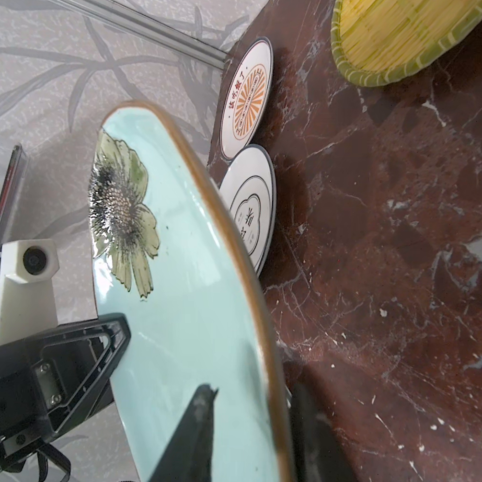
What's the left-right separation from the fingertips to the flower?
left by 6.9 cm
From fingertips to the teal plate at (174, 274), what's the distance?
about 6.9 cm
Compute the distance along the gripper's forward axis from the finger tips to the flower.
about 10.4 cm
